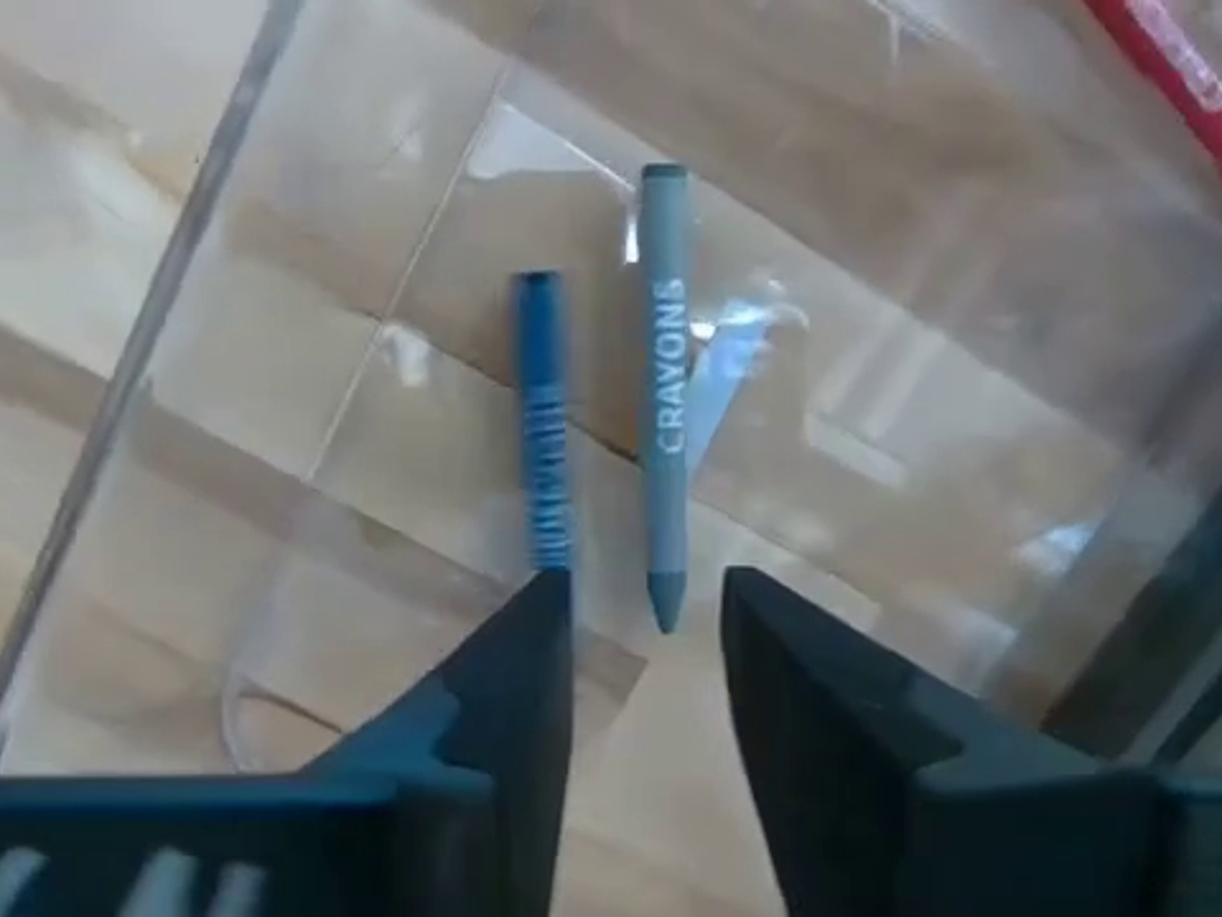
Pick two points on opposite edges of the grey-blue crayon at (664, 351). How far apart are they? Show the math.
Real size ≈ 9.2 cm
Edges: (662, 164), (669, 630)
Size in pixels = sqrt((669 - 662)^2 + (630 - 164)^2) = 466 px
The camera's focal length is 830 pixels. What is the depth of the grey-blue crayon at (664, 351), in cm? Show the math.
Distance from the camera = focal length * real size / size in pixels = 830 * 9.2 / 466 = 16.4 cm
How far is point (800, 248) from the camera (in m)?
0.159
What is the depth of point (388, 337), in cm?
15.8
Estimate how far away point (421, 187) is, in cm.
15.2
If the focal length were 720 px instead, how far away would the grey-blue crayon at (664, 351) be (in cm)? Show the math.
Distance from the camera = focal length * real size / size in pixels = 720 * 9.2 / 466 = 14.2 cm
